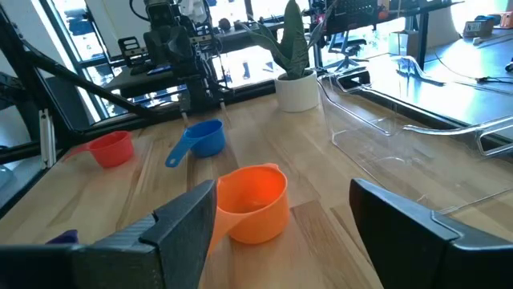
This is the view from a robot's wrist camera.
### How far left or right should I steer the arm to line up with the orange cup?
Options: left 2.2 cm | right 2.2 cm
left 2.2 cm

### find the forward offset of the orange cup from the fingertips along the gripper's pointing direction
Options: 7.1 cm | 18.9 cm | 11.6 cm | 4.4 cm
18.9 cm

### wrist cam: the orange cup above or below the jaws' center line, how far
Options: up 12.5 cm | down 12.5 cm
down 12.5 cm

